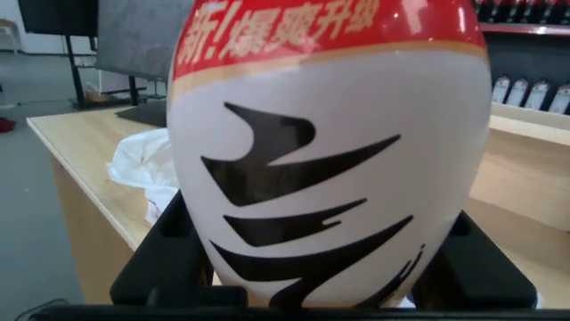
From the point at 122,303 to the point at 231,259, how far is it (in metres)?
0.025

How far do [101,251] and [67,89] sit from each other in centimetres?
408.6

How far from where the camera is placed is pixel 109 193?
472mm

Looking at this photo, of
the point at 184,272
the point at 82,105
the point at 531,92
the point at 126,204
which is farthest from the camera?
the point at 82,105

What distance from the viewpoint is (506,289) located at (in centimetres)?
6.5

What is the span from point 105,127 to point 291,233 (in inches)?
32.15

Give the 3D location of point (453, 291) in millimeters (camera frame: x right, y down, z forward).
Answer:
(40, 30, 67)

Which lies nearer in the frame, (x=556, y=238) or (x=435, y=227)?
(x=435, y=227)

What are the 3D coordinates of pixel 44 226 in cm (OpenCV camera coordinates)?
(-141.6, 38.5, 172.9)

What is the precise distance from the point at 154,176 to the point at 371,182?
1.502 ft

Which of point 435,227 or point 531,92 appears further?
point 531,92

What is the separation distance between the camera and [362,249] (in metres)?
0.062

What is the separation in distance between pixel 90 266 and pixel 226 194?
1141 mm

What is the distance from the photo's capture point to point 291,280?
0.066m

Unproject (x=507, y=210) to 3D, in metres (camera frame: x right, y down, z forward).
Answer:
(0.399, 0.088, 0.516)

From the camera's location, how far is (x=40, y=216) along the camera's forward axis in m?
1.813

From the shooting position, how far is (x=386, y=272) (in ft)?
0.219

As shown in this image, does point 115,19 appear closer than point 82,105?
Yes

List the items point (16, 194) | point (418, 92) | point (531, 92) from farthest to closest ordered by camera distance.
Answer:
point (16, 194), point (531, 92), point (418, 92)

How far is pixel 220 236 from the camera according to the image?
68 mm

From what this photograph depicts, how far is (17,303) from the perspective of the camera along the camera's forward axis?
1274 mm

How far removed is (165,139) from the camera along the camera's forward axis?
50.9 cm
